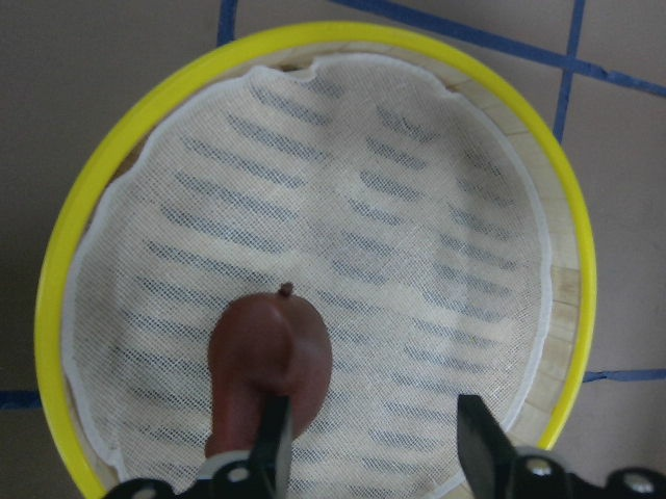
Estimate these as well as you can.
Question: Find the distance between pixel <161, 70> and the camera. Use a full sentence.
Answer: The distance from the camera to pixel <161, 70> is 25.1 cm.

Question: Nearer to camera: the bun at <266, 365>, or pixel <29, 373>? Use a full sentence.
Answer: For the bun at <266, 365> versus pixel <29, 373>, closer to the camera is the bun at <266, 365>.

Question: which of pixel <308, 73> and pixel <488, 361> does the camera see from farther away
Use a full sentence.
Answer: Between pixel <308, 73> and pixel <488, 361>, the one lying at greater depth is pixel <488, 361>.

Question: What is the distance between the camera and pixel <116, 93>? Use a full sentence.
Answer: The camera is separated from pixel <116, 93> by 24.5 cm.

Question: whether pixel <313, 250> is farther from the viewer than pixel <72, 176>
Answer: No

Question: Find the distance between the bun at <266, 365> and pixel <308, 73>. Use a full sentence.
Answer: The segment joining the bun at <266, 365> and pixel <308, 73> has a length of 10.9 cm.

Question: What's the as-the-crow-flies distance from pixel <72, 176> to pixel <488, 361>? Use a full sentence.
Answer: Measured point to point, pixel <72, 176> and pixel <488, 361> are 23.0 cm apart.

